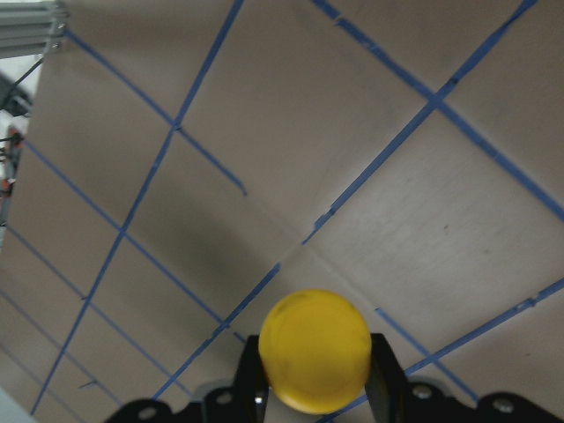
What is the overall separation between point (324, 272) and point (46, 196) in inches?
20.65

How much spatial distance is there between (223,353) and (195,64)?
0.501 m

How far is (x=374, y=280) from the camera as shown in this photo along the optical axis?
0.548 m

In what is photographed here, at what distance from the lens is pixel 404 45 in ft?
1.350

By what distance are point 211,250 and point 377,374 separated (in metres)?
0.528

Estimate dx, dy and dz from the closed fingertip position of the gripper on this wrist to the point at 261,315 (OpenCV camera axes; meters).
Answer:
(-0.047, 0.109, 0.502)

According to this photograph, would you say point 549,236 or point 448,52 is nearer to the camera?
point 448,52

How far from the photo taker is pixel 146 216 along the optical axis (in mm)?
664

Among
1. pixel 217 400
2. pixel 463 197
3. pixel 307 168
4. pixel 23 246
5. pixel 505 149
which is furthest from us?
pixel 23 246

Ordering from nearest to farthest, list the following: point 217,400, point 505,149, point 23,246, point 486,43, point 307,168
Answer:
point 217,400
point 486,43
point 505,149
point 307,168
point 23,246

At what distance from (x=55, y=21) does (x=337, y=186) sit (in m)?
0.437

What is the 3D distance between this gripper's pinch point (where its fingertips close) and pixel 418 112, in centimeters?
34.6

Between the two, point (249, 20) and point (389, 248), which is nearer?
point (249, 20)

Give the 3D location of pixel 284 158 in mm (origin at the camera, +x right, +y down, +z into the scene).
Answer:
(1, -70, 520)

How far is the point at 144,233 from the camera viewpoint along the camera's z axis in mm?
683

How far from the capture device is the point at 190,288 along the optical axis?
70.0 cm

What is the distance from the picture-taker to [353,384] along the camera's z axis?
136 mm

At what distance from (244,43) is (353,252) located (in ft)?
0.959

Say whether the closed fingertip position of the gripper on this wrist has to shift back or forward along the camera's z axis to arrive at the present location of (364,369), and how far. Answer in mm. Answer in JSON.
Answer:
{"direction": "back", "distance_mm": 20}

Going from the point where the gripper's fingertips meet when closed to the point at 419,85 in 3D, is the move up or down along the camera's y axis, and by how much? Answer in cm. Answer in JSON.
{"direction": "up", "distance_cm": 19.0}

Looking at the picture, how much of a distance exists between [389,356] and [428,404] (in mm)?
30

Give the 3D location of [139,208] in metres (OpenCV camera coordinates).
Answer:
(-0.232, -0.007, 0.662)

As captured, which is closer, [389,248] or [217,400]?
[217,400]

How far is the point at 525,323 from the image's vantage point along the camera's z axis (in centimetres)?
49.2

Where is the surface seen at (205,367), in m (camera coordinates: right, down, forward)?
(-0.148, 0.296, 0.786)

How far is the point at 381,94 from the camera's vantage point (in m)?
0.441

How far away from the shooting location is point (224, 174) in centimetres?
56.7
